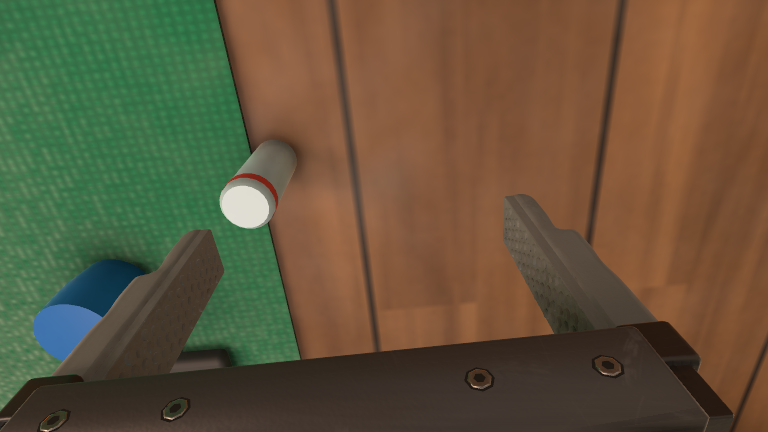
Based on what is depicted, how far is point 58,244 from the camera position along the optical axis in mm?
326

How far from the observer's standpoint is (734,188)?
1.056 feet

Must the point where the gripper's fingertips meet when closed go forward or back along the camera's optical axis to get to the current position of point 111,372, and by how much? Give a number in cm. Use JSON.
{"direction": "back", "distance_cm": 6.5}

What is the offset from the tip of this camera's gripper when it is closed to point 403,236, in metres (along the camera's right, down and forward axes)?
(0.025, 0.009, 0.170)

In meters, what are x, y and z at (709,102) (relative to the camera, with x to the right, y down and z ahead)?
(0.225, -0.078, 0.292)

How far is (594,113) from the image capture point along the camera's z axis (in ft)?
0.96

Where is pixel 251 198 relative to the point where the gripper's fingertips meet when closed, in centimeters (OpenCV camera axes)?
(-6.3, -1.7, 6.6)

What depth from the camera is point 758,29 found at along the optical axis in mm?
272

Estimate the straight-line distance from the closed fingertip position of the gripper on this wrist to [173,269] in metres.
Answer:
0.07

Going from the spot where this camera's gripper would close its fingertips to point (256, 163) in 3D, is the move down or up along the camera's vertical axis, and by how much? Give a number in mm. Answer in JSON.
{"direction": "up", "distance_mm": 39}

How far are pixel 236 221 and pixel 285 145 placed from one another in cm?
8.0

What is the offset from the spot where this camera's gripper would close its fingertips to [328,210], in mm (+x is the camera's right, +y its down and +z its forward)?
(-33, -11, 158)

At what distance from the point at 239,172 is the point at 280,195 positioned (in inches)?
1.04

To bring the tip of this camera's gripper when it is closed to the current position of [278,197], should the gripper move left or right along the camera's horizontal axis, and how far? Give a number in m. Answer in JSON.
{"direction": "left", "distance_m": 0.052}

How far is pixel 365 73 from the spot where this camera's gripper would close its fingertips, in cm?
15.3

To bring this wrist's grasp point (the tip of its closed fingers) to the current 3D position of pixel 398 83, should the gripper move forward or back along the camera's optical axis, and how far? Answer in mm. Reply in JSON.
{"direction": "forward", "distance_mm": 118}

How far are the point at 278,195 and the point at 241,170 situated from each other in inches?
1.01

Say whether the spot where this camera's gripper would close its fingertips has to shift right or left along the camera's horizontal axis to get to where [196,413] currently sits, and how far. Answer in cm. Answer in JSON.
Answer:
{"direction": "left", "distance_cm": 2.1}

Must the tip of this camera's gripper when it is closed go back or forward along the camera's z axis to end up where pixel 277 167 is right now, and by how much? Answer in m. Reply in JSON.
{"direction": "forward", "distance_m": 0.096}

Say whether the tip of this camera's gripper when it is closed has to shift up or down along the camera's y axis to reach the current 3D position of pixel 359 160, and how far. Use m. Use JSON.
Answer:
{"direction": "up", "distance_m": 0.047}
